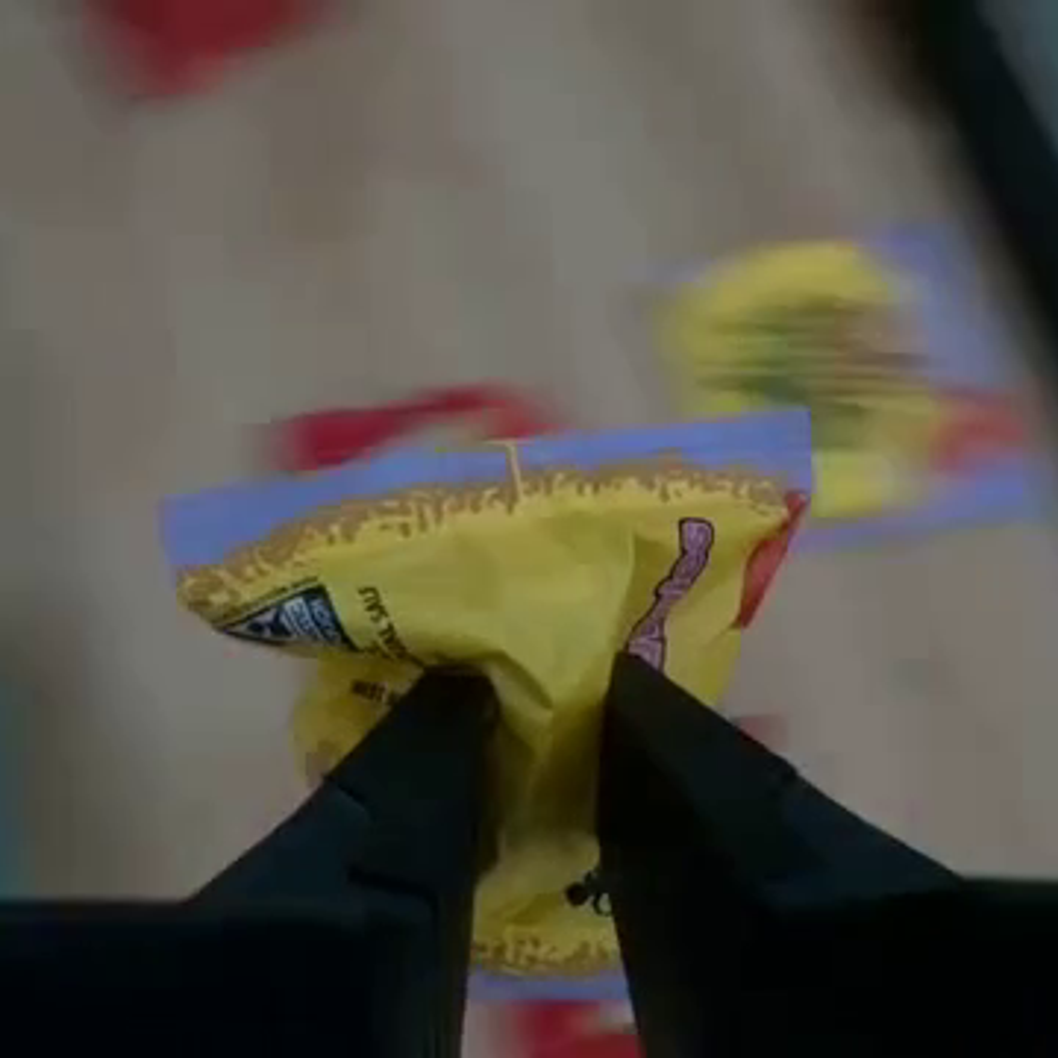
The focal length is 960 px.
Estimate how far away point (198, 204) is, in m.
0.25
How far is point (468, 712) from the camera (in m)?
0.09
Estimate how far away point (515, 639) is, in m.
0.09
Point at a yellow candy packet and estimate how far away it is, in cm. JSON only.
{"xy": [512, 559], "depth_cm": 9.5}
